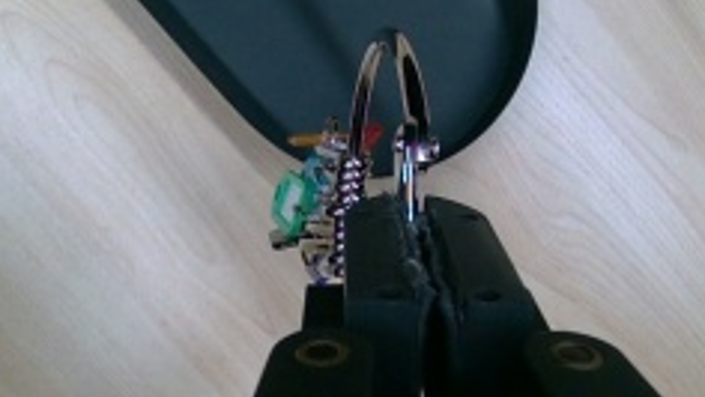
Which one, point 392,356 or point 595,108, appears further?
point 595,108

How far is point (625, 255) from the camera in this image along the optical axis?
13.70 inches

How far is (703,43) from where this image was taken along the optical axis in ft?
1.125

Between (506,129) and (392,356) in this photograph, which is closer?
(392,356)

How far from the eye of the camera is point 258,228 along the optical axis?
333 mm

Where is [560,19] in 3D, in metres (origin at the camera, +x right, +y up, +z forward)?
(0.107, 0.092, 0.337)

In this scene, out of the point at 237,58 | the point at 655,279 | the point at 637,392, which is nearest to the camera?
the point at 637,392

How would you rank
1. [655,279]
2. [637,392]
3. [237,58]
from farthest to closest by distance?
[655,279], [237,58], [637,392]

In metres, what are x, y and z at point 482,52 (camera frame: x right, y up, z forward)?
(0.066, 0.074, 0.334)

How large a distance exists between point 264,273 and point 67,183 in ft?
0.353

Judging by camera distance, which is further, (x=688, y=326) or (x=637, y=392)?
(x=688, y=326)

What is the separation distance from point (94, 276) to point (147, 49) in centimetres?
11.7

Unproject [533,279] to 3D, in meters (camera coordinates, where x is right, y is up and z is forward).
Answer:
(0.097, -0.043, 0.345)

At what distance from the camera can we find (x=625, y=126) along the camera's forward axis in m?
0.343

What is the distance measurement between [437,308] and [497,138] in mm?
265

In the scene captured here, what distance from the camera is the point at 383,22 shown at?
329mm

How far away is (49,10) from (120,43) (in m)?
0.037

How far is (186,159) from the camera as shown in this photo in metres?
0.328

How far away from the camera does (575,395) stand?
6.6 cm

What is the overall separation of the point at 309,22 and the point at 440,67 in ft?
0.228

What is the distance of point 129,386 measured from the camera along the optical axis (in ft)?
1.095

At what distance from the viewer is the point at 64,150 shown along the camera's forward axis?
32.4cm

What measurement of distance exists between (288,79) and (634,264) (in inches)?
8.23
